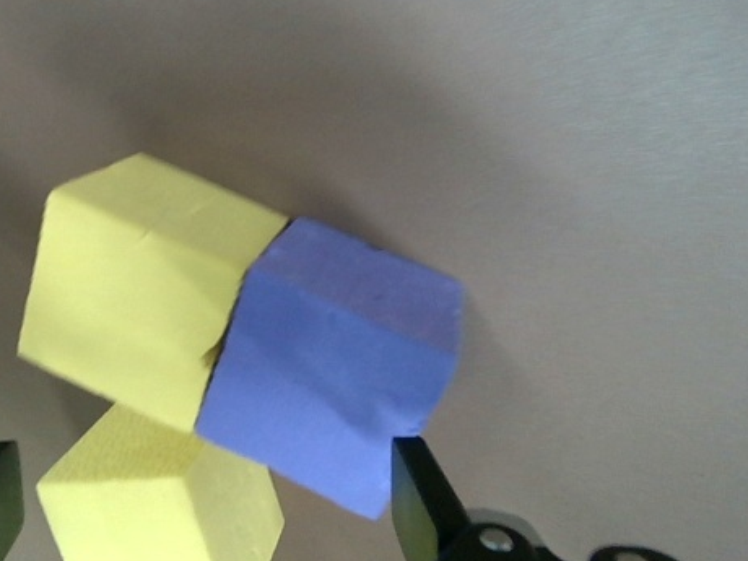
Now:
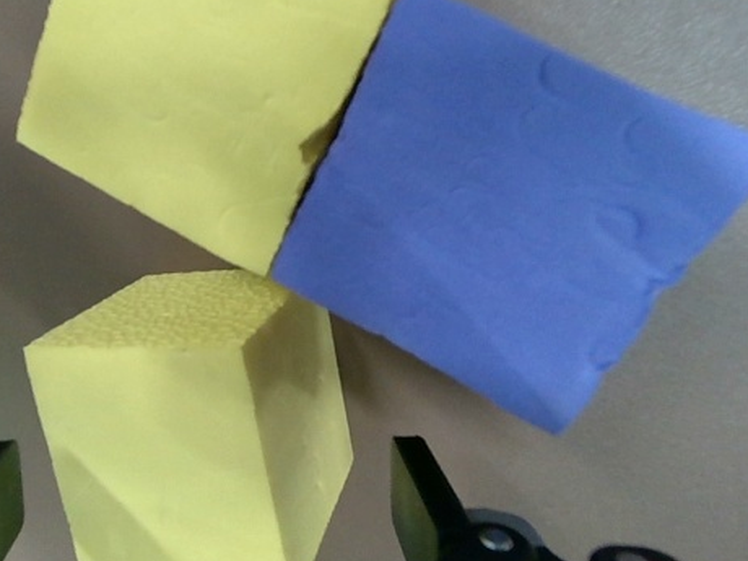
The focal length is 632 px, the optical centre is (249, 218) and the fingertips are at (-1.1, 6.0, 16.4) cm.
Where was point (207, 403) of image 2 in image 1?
[163, 514]
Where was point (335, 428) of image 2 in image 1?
[266, 505]
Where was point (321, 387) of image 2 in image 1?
[251, 478]
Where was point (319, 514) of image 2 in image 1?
out of view
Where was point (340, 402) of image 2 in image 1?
[269, 484]
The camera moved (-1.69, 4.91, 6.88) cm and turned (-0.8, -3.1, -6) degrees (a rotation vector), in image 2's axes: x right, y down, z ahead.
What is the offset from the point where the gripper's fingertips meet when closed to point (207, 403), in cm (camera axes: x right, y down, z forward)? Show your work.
Match in image 1: (163, 514)
Lens distortion: small
Corrected for the turn = (163, 514) rotated by (0.8, 3.1, 6) degrees = (168, 493)
Parallax in y = 493 - 403 = 90 px
Pixels from centre = 493 - 218 = 275 px
Depth = (focal length · move down - pixels from centre · move ahead) / parallax = (632 · 4.91 - 275 · 6.88) / 90 = (3103.12 - 1892) / 90 = 1211.12 / 90 = 13.5 cm
Right of the camera = (x - centre x) · depth / focal length = (207 - 249) · 13.5 / 632 = -0.9 cm
Down from the camera = (y - centre y) · depth / focal length = (403 - 218) · 13.5 / 632 = 4.0 cm
From the fingertips = (right, down, depth) - fingertips = (-0.9, 4.0, 13.5) - (-1.1, 6.0, 16.4) = (0.2, -2.0, -2.9) cm
Between the fingers? no
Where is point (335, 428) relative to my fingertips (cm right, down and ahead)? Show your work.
Match in image 1: (266, 505)
Lens distortion: small
Corrected for the turn = (266, 505) rotated by (0.8, 3.1, 6) degrees = (270, 497)
Parallax in y = 497 - 428 = 69 px
Pixels from centre = 497 - 218 = 279 px
Depth = (focal length · move down - pixels from centre · move ahead) / parallax = (632 · 4.91 - 279 · 6.88) / 69 = (3103.12 - 1919.52) / 69 = 1183.6 / 69 = 17.2 cm
Right of the camera = (x - centre x) · depth / focal length = (335 - 249) · 17.2 / 632 = 2.3 cm
Down from the camera = (y - centre y) · depth / focal length = (428 - 218) · 17.2 / 632 = 5.7 cm
From the fingertips = (right, down, depth) - fingertips = (2.3, 5.7, 17.2) - (-1.1, 6.0, 16.4) = (3.4, -0.3, 0.8) cm
Between the fingers? maybe
